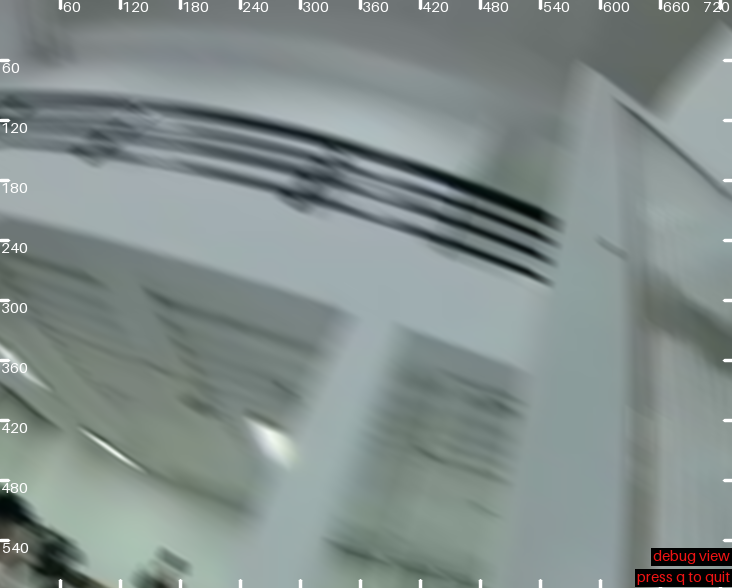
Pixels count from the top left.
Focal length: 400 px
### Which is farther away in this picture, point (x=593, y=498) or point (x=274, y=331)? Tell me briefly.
point (x=274, y=331)

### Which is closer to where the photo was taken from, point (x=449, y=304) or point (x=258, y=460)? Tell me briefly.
Point (x=449, y=304), by the look of it.

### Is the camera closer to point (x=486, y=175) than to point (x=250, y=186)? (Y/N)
N

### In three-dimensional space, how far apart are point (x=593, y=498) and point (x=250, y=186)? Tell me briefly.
About 2.53 metres.

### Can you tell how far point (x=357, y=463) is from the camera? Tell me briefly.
The depth is 1.31 metres.

